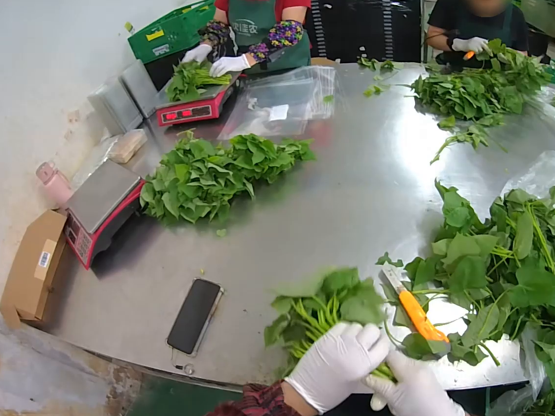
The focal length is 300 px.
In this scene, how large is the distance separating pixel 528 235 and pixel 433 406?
1.223ft

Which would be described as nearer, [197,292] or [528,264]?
[528,264]

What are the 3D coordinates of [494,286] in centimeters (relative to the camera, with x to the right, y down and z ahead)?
(41.8, 14.1, 45.7)

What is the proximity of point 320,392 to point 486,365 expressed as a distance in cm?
35.5

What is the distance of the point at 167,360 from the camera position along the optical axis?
1.786 ft

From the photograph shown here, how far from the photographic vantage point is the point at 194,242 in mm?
743

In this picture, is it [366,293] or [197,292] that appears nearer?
[366,293]

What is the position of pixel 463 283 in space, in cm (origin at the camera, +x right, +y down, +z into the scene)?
(33.8, 13.0, 45.9)

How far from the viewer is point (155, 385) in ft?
4.231

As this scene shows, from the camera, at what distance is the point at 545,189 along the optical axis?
0.560m

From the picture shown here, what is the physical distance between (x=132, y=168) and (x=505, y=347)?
4.397 feet

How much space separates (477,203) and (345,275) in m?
0.465

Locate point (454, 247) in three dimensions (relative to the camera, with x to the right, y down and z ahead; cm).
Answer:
(31.1, 6.3, 46.2)

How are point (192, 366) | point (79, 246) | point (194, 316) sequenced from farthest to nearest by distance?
point (79, 246) → point (194, 316) → point (192, 366)

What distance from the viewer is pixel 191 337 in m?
0.555

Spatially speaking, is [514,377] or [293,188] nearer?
[514,377]

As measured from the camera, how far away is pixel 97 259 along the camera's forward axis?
82.4 cm

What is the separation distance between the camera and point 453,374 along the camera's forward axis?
15.52 inches

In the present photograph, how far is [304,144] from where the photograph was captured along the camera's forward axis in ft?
2.754

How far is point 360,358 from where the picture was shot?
27.3cm

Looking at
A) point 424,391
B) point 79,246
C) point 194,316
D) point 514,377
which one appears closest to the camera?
point 424,391

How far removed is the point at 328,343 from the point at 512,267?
40.0cm

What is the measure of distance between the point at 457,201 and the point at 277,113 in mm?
700
